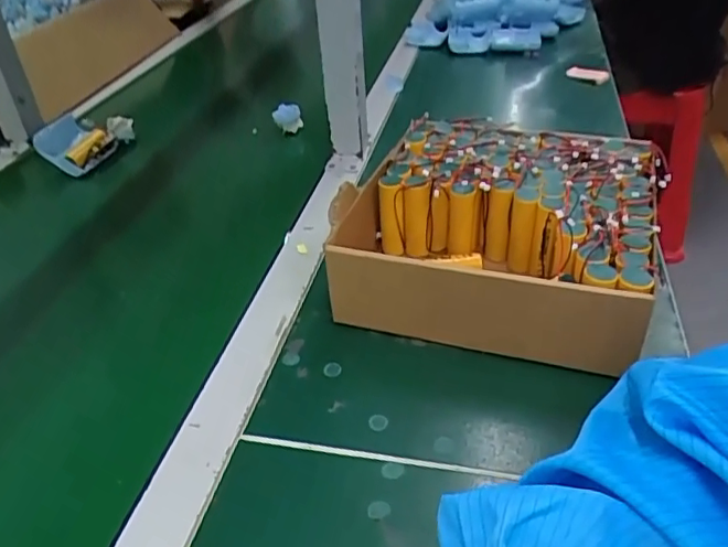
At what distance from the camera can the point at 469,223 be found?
538 millimetres

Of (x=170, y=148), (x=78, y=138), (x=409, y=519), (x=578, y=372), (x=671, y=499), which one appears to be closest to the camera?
(x=671, y=499)

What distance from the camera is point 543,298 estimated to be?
16.31 inches

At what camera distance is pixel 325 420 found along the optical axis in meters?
0.42

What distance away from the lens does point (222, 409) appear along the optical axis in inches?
17.14

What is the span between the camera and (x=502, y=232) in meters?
0.53

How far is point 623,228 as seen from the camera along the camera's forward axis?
0.45 metres

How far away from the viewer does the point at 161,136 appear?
4.292 ft

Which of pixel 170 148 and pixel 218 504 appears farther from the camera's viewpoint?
pixel 170 148

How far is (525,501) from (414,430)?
0.15m

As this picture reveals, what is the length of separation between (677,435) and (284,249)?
1.245 feet

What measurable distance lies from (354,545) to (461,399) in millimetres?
127

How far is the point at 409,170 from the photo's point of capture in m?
0.54

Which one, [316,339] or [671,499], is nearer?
[671,499]

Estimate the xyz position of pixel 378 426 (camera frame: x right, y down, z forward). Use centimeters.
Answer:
(1.0, 10.2, 41.5)

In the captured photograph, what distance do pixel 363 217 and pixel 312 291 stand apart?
0.08 meters

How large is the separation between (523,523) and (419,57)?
3.518ft

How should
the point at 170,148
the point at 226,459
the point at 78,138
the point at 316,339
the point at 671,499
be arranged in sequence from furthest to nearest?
the point at 170,148 > the point at 78,138 > the point at 316,339 > the point at 226,459 > the point at 671,499

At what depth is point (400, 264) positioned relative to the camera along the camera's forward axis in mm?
435

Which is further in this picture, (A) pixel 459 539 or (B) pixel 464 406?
(B) pixel 464 406

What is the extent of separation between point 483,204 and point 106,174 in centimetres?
53.9

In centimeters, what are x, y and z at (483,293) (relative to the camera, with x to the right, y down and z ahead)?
(8.2, 1.4, 42.8)

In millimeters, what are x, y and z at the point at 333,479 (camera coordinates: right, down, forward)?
(-19, 129, 390)
